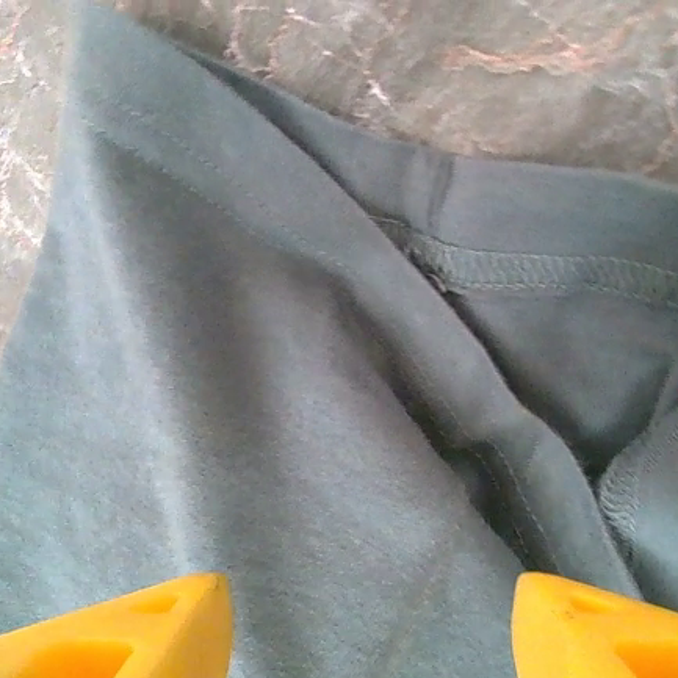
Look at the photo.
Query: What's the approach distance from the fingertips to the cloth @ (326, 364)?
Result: 4.4 centimeters
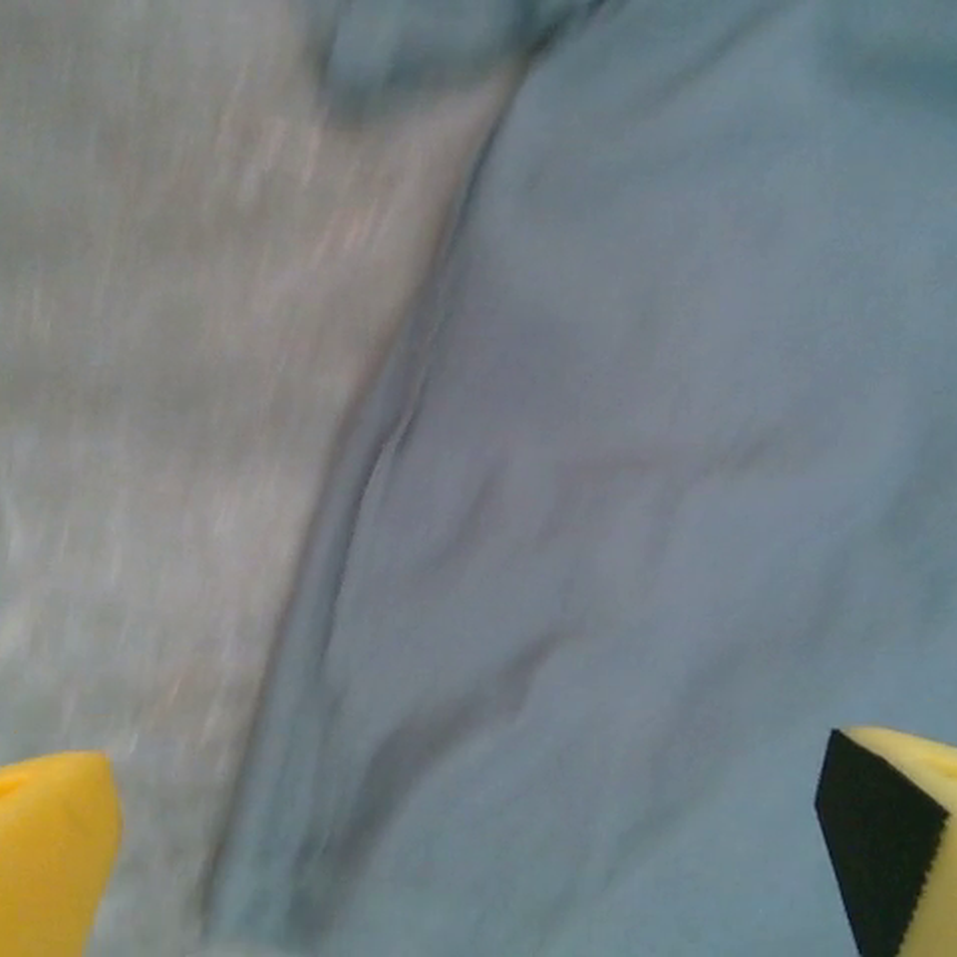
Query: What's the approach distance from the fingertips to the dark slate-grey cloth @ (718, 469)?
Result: 20.3 centimeters
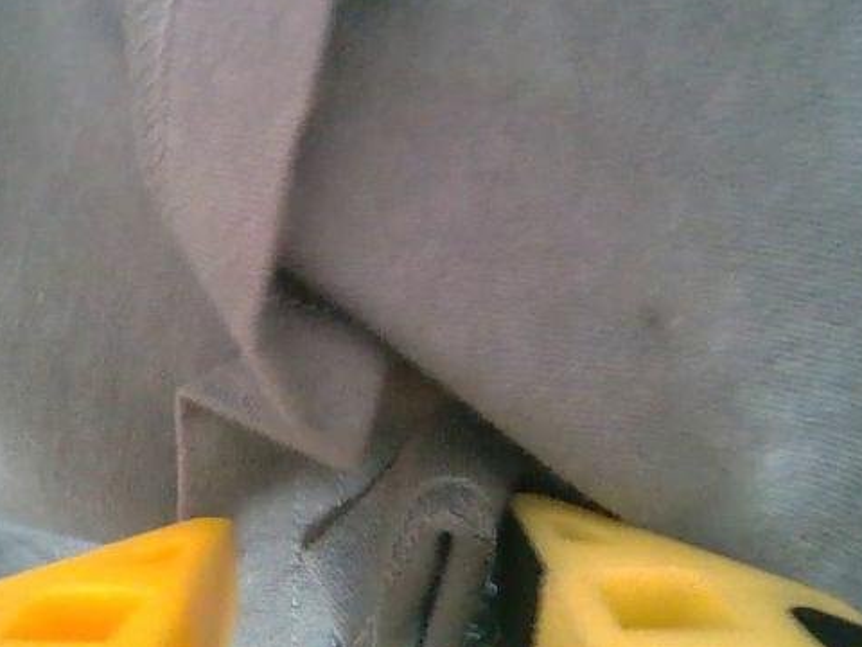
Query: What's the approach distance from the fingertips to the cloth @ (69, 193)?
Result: 1.7 centimeters
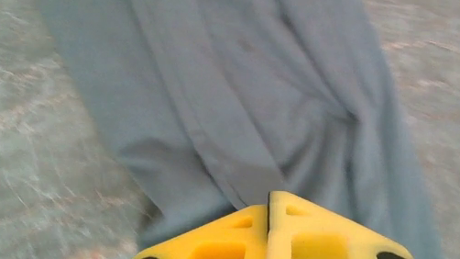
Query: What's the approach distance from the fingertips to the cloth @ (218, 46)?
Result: 17.6 centimeters
